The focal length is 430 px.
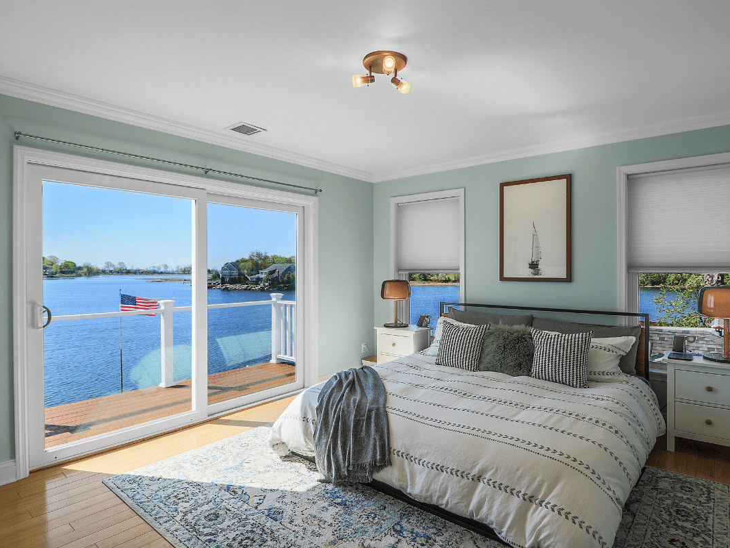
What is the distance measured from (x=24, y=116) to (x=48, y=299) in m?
1.24

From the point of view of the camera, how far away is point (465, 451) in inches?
85.5

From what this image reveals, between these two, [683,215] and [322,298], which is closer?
[683,215]

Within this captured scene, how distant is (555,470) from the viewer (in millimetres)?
1907

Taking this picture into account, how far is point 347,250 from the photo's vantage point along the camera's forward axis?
517 centimetres

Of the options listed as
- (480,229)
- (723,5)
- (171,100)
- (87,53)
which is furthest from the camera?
(480,229)

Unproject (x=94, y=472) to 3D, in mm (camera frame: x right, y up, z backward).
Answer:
(-1836, -1346, -2995)

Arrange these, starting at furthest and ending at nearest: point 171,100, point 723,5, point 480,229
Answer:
1. point 480,229
2. point 171,100
3. point 723,5

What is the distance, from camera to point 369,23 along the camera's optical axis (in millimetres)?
2116

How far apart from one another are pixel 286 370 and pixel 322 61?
3.24 metres

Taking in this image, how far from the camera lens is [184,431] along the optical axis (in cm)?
374

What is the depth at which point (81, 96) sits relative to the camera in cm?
306

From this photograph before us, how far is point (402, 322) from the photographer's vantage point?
5119 millimetres

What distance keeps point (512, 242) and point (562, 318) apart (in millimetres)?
885

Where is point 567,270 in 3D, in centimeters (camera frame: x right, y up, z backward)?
(192, 4, -400)

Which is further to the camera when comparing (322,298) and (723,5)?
(322,298)

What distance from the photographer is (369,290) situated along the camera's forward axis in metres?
5.47

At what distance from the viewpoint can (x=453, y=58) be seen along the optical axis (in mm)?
2441

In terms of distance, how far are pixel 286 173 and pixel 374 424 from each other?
2.90m

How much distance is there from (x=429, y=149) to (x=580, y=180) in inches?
57.2

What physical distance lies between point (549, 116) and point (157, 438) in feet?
13.4

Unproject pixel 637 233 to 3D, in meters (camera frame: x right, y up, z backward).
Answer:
(2.40, 0.35, -3.68)
